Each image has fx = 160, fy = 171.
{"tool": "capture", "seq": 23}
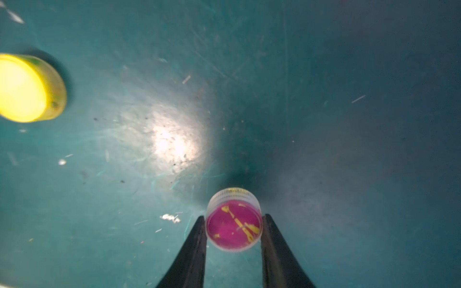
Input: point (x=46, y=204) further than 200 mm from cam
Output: No
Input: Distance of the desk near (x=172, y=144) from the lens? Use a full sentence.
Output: Relative to the camera, the desk near (x=172, y=144) sits at a depth of 104 mm.
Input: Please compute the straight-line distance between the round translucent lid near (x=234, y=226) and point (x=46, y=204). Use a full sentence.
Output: The direct distance between the round translucent lid near (x=234, y=226) and point (x=46, y=204) works out to 136 mm.
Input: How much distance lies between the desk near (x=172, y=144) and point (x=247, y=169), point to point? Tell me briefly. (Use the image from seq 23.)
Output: Straight-line distance, the desk near (x=172, y=144) to point (x=247, y=169): 52 mm.
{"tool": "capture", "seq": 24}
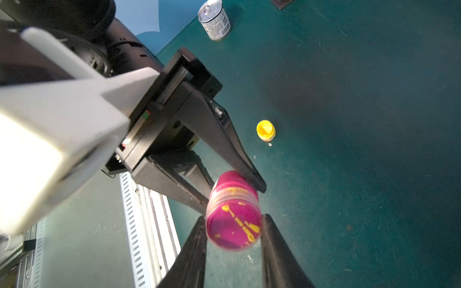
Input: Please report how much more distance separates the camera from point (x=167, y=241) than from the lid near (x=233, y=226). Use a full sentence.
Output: Relative to the lid near (x=233, y=226), point (x=167, y=241) is further back by 263 mm.
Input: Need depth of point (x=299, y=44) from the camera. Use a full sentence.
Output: Relative to the camera, point (x=299, y=44) sits at a depth of 366 mm.
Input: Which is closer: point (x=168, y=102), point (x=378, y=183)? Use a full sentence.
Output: Out of point (x=168, y=102) and point (x=378, y=183), closest to the camera is point (x=168, y=102).
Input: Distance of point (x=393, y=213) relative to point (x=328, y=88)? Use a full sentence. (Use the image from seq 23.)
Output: The 3D distance between point (x=328, y=88) and point (x=393, y=213) comes to 102 mm.
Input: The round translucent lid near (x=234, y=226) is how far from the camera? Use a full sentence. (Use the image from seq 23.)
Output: The estimated depth of the round translucent lid near (x=234, y=226) from the camera is 85 mm.
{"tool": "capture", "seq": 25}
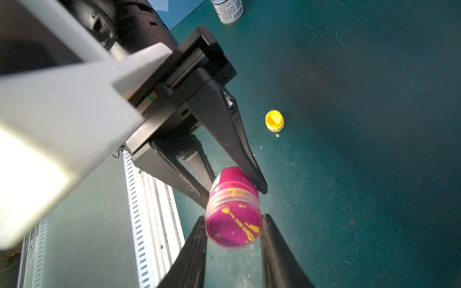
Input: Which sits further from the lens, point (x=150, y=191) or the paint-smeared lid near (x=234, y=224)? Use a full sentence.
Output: Comparing point (x=150, y=191) and the paint-smeared lid near (x=234, y=224), the more distant object is point (x=150, y=191).
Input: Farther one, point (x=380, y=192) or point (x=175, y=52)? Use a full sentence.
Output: Between point (x=380, y=192) and point (x=175, y=52), the more distant from the lens is point (x=380, y=192).
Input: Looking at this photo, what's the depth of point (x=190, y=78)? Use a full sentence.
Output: The picture puts point (x=190, y=78) at a depth of 99 mm.
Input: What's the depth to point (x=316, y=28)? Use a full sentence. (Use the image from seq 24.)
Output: In camera coordinates, point (x=316, y=28) has a depth of 361 mm.
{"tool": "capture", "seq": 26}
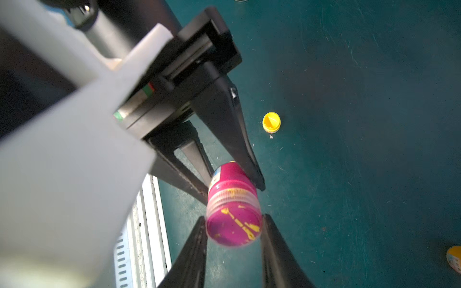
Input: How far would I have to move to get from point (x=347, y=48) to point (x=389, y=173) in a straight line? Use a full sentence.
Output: The straight-line distance between point (x=347, y=48) and point (x=389, y=173) is 229 mm.
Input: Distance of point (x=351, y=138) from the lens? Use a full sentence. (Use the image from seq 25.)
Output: The distance from the camera to point (x=351, y=138) comes out to 273 mm.
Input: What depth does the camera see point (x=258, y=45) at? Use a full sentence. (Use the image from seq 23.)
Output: Point (x=258, y=45) has a depth from the camera of 91 mm.
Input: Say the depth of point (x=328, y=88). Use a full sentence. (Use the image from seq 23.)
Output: Point (x=328, y=88) appears at a camera distance of 96 mm.
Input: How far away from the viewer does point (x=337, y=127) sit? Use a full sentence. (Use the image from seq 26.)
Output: Relative to the camera, point (x=337, y=127) sits at a depth of 298 mm.
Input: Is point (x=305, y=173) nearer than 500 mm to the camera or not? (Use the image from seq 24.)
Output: Yes
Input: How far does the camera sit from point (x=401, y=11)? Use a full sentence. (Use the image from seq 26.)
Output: Point (x=401, y=11) sits 313 mm from the camera.
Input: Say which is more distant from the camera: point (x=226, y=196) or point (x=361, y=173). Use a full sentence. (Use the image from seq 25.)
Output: As for point (x=226, y=196) and point (x=361, y=173), the farther away is point (x=361, y=173).
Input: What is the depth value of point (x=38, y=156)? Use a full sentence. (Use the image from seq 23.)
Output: The camera depth at point (x=38, y=156) is 106 mm.
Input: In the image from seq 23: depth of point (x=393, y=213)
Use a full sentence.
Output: The distance from the camera to point (x=393, y=213) is 118 mm.
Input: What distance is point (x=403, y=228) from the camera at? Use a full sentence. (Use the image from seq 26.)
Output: The distance from the camera to point (x=403, y=228) comes out to 248 mm.
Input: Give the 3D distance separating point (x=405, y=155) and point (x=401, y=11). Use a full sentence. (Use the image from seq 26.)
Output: A straight line from point (x=405, y=155) to point (x=401, y=11) would be 265 mm long.
